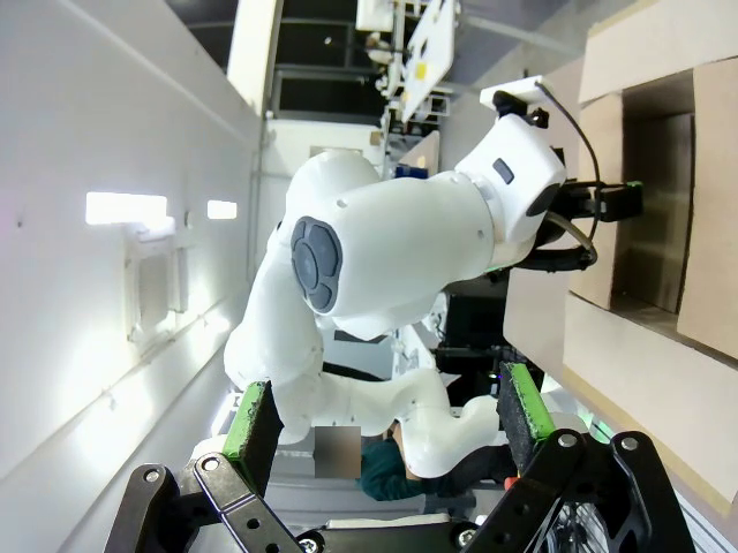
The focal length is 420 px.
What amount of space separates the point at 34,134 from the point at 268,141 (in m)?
4.174

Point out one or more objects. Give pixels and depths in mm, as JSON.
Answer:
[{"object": "box", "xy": [650, 207], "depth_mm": 471}]

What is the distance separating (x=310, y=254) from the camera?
27.9cm

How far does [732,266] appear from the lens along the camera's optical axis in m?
0.243

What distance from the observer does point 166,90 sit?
8.223ft

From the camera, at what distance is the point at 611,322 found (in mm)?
416

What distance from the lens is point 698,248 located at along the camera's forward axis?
28.5cm

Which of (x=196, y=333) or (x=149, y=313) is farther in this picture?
(x=196, y=333)

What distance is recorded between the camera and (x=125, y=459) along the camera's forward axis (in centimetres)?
218.0

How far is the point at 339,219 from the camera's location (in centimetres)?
26.0

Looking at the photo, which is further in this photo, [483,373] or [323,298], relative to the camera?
[483,373]

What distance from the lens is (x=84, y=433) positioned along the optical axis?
1.798 m

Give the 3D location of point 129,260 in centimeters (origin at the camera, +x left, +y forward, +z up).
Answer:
(149.5, 233.0, 15.2)

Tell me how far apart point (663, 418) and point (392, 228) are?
12.51 inches

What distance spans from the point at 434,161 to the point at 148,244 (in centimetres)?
197.3

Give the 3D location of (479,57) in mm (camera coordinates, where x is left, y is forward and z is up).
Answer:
(-979, 3314, 2050)

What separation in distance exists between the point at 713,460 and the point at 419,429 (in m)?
0.577
